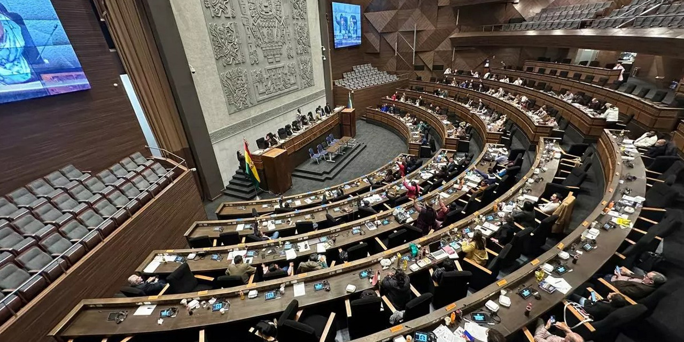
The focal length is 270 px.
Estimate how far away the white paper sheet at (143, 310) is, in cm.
411.3
